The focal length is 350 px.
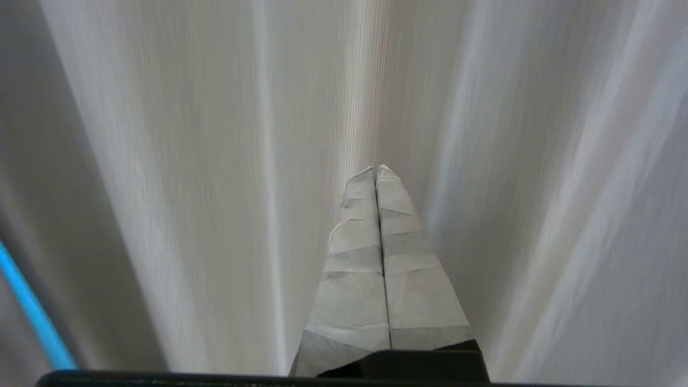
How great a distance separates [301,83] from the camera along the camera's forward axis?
0.320 m

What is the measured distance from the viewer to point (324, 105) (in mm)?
330

